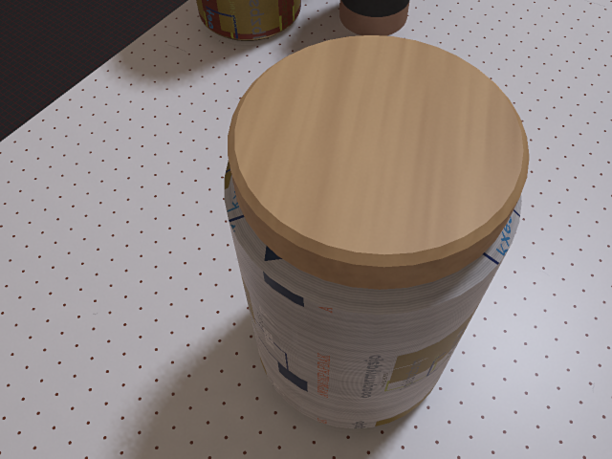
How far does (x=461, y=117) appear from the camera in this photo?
152 millimetres

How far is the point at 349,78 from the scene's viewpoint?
0.523 feet

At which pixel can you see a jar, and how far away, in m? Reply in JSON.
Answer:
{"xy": [369, 218], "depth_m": 0.135}

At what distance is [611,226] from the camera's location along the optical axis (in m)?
0.293

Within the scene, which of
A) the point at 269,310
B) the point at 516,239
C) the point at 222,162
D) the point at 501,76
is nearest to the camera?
the point at 269,310

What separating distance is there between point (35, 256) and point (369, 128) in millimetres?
206

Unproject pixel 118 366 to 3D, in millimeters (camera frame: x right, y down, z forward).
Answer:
(-82, 60, 258)

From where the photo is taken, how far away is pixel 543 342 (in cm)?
26.1

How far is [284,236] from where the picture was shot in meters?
0.135

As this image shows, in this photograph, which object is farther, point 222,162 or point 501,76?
point 501,76

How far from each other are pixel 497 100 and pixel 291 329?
0.275 ft

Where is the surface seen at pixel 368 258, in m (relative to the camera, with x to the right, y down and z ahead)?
(0.014, 0.006, 0.131)

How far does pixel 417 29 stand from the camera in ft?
1.226

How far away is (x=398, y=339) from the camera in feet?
0.522

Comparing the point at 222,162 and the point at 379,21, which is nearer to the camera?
the point at 222,162

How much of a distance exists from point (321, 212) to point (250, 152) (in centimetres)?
2.5

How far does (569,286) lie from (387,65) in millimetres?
167

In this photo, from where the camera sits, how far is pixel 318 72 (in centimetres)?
16.1
